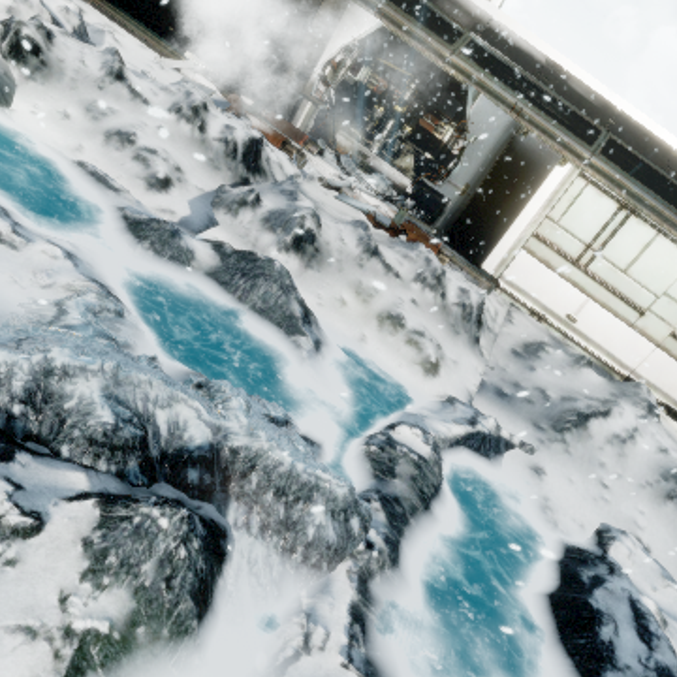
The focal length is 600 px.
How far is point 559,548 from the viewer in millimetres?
7258

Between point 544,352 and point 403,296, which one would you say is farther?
point 544,352

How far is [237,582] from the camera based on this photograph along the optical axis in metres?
4.16

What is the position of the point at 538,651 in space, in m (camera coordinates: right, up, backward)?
(1.94, -3.04, -5.46)

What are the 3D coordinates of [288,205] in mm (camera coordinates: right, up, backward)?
(-808, 2080, -10198)

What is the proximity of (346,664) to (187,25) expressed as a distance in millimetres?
14113

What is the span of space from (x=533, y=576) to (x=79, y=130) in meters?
8.77

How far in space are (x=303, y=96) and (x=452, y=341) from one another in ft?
22.9

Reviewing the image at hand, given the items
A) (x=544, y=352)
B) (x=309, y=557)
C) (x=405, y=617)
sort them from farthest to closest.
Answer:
1. (x=544, y=352)
2. (x=405, y=617)
3. (x=309, y=557)

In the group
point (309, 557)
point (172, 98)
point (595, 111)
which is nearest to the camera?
point (309, 557)

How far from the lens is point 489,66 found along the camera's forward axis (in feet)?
58.8

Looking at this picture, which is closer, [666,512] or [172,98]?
[666,512]

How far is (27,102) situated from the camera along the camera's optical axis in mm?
9259

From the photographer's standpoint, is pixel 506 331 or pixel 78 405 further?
pixel 506 331

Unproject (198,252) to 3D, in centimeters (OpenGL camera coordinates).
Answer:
(-186, 108, -824)

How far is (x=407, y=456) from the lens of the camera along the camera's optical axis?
21.6ft

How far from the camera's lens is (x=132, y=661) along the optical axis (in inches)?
125

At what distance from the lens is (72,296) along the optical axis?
5.83 metres

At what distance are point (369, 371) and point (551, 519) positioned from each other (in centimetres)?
330

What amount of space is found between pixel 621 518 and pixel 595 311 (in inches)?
227

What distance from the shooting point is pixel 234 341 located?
764 centimetres

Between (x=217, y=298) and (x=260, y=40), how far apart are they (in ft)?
27.7

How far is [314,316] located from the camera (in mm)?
8965
